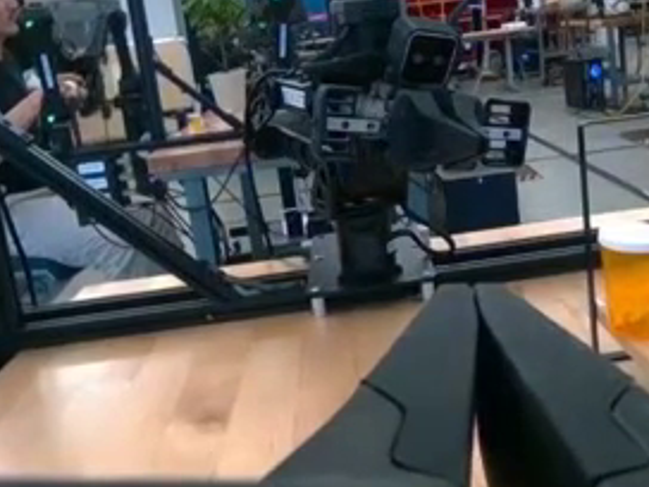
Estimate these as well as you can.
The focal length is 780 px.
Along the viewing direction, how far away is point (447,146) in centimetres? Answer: 60.8 cm
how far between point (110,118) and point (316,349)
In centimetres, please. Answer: 184.5 cm
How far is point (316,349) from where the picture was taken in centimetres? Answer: 66.7 cm
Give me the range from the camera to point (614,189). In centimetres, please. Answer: 344.2 cm
